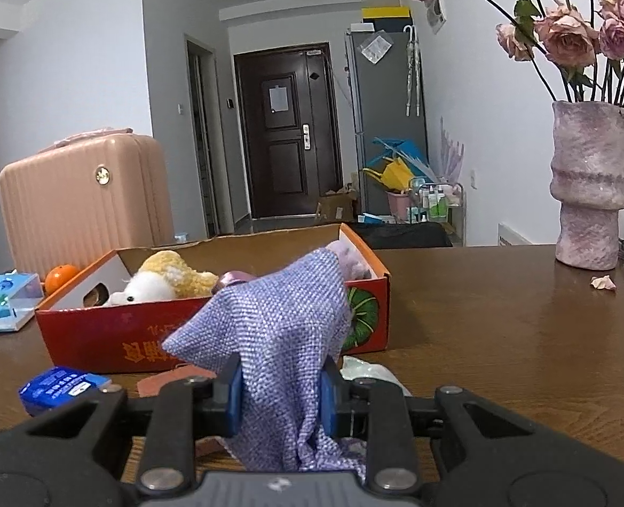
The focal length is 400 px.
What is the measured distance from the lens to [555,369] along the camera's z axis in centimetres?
28.1

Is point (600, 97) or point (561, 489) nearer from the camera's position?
point (561, 489)

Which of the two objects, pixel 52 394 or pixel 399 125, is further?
pixel 399 125

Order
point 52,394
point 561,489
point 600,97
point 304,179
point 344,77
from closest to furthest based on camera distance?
point 561,489, point 52,394, point 600,97, point 344,77, point 304,179

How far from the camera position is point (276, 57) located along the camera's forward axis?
4.468 meters

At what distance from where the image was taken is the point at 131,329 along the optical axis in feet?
1.032

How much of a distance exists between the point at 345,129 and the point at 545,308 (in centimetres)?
455.6

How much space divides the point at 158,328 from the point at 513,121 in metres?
1.345

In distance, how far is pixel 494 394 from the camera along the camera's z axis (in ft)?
0.879

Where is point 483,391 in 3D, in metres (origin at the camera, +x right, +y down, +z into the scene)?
(0.134, 0.104, 0.272)

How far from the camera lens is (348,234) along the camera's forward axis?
1.639 ft

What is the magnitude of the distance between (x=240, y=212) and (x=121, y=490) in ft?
15.479

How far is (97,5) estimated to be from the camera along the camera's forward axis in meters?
2.351

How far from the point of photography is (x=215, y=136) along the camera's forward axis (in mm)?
3933

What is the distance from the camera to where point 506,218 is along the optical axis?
140.9 centimetres

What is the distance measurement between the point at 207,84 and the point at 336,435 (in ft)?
14.294

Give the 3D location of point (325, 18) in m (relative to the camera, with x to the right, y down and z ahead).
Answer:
(0.216, -2.836, 4.210)

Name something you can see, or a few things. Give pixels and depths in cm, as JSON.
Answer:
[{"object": "purple woven cloth", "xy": [280, 343], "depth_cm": 12.3}]
